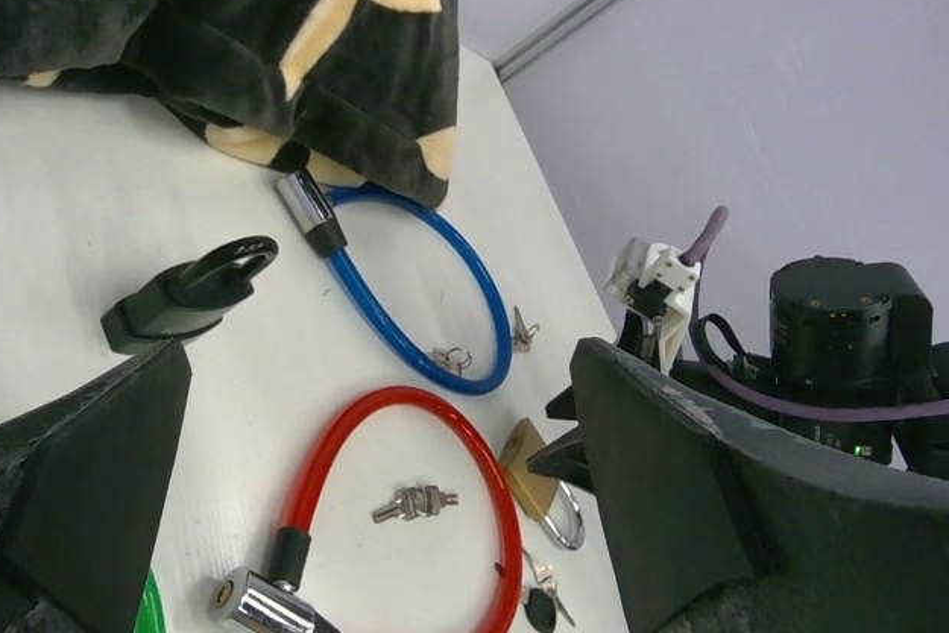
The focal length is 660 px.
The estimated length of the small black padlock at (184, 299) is 7.9 cm.
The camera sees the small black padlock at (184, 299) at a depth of 28.3 cm.
